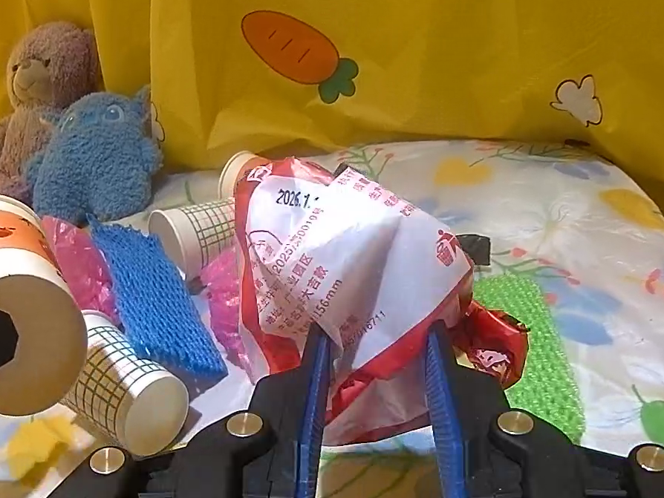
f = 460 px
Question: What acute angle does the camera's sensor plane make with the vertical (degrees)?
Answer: 32

